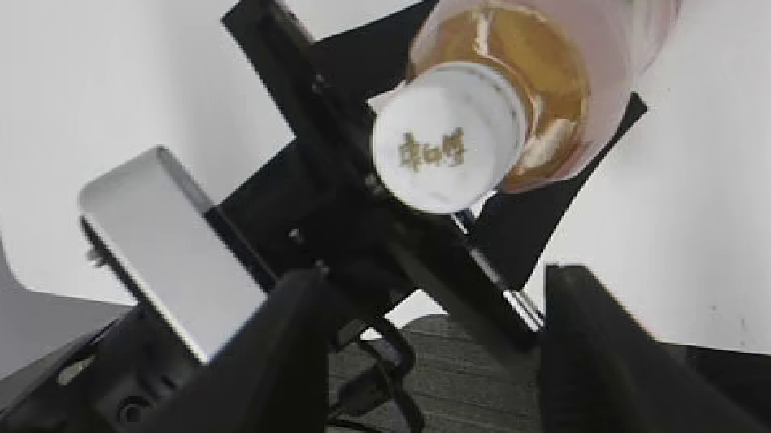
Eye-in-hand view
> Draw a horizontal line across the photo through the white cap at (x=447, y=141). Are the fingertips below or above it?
below
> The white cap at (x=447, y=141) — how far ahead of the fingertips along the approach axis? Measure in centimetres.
4.7cm
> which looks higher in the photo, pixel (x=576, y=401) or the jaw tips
the jaw tips
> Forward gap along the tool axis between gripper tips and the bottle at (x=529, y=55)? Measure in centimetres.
8.4cm
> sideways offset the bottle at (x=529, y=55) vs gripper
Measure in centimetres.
right 2.5cm
